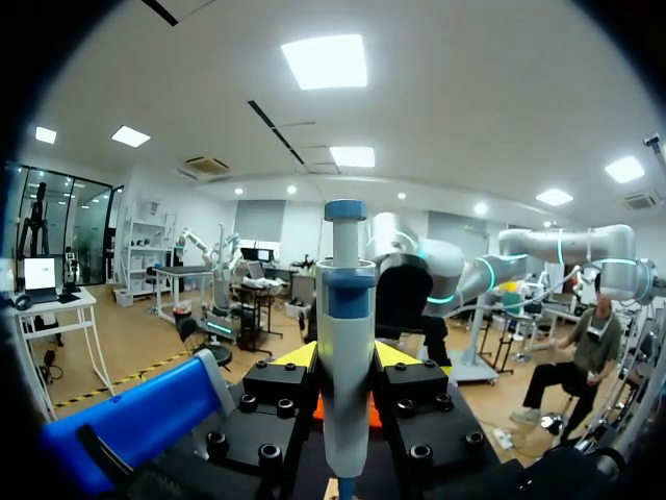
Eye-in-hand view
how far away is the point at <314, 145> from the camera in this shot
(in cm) About 272.3cm from the camera.
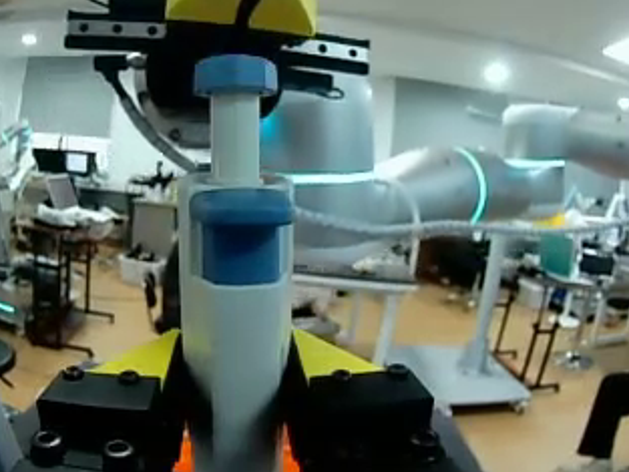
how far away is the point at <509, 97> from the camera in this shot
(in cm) About 546.7cm from the camera.
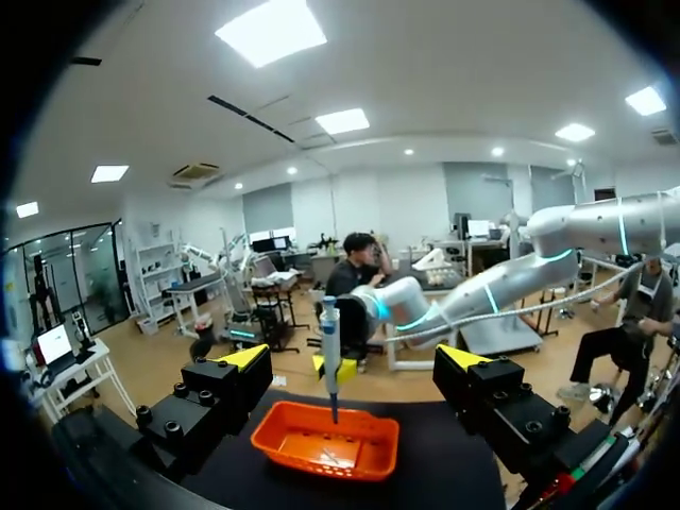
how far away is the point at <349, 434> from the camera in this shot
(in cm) About 42.9cm from the camera.
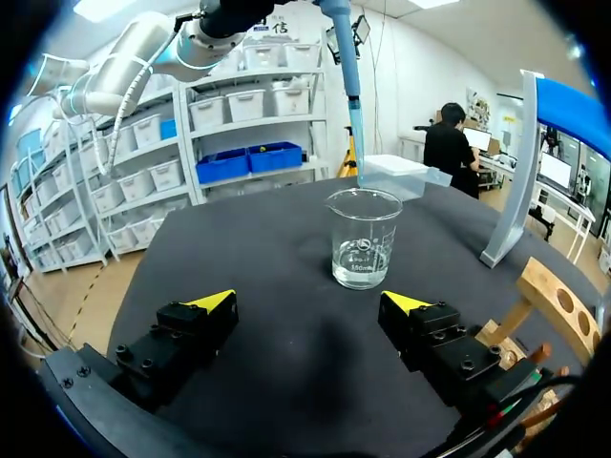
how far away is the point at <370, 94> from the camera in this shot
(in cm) About 198.9cm from the camera.
